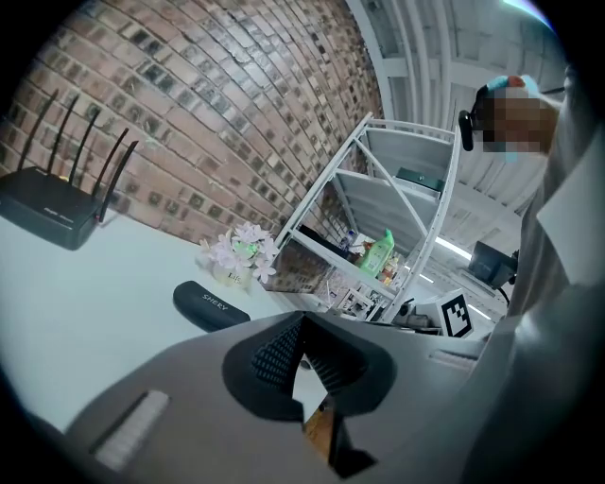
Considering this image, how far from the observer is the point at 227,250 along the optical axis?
0.335 meters

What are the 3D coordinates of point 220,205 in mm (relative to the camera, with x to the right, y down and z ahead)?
(-303, -131, 480)

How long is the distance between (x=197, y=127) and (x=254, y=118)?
0.203 meters

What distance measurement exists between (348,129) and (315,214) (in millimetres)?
590

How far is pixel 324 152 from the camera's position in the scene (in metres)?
0.714

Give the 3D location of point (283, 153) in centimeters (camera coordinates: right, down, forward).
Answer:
(-8.3, -37.5, 55.6)

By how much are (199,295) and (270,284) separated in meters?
0.716

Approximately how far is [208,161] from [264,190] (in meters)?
0.249

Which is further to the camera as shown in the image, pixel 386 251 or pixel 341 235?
pixel 341 235

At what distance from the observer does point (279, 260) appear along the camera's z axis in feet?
2.798

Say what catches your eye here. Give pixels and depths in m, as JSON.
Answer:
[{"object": "case", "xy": [209, 307], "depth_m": 0.207}]

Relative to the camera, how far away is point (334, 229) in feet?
3.909

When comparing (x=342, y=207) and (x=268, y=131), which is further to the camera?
(x=342, y=207)

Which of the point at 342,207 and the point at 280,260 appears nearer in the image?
the point at 280,260

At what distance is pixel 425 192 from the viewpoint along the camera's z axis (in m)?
0.509

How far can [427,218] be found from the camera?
55.0 cm

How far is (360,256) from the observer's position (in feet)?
2.430

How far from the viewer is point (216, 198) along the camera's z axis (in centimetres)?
45.7
